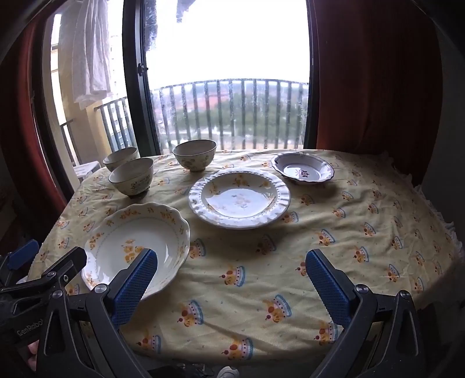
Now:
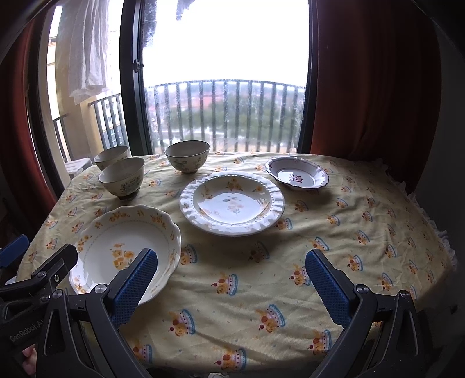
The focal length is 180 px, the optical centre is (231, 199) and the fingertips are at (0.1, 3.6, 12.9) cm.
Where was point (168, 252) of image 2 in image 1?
[177, 246]
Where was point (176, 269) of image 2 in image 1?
[185, 262]
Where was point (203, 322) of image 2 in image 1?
[211, 312]
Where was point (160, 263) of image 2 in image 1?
[170, 257]
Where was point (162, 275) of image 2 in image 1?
[171, 267]
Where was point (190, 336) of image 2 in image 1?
[198, 326]
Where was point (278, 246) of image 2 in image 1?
[285, 238]
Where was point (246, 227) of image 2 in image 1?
[253, 220]
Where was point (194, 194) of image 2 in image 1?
[202, 190]
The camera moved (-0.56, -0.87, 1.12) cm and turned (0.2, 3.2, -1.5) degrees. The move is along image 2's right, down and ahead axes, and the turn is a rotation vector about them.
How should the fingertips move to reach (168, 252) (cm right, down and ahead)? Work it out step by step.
In image 1: (177, 246)
Lens distortion: small
Without the rotation = (177, 246) rotated by (-0.2, -3.2, 1.5) degrees = (165, 246)
Disparity in y = 246 − 252 = -6 px, too small to triangulate
Depth by eye ≈ 26.3 cm
Right of the camera ≈ -9.9 cm
Down from the camera ≈ 8.4 cm
Offset = (right, down, depth) − fingertips = (-9.9, 8.4, 26.3) − (0.1, 3.6, 12.9) = (-10.0, 4.8, 13.4) cm
Between the fingers? no
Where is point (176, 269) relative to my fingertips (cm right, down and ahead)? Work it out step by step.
In image 1: (185, 262)
Lens distortion: small
Without the rotation = (185, 262) rotated by (-0.2, -3.2, 1.5) degrees = (172, 262)
Disparity in y = 262 − 269 = -7 px, too small to triangulate
Depth by eye ≈ 25.7 cm
Right of the camera ≈ -8.5 cm
Down from the camera ≈ 11.0 cm
Offset = (right, down, depth) − fingertips = (-8.5, 11.0, 25.7) − (0.1, 3.6, 12.9) = (-8.6, 7.4, 12.8) cm
Between the fingers? no
